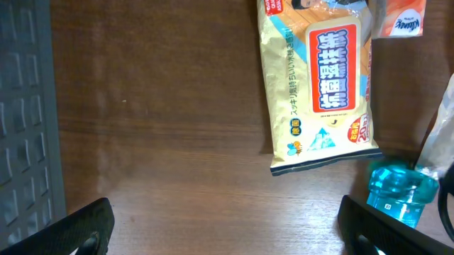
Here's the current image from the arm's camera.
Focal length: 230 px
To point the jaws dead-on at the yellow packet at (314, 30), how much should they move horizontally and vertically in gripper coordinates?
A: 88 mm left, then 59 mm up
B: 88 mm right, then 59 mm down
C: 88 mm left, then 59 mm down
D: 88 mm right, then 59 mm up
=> D: 88 mm right, then 59 mm up
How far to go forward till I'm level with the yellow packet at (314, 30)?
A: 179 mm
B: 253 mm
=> A: 179 mm
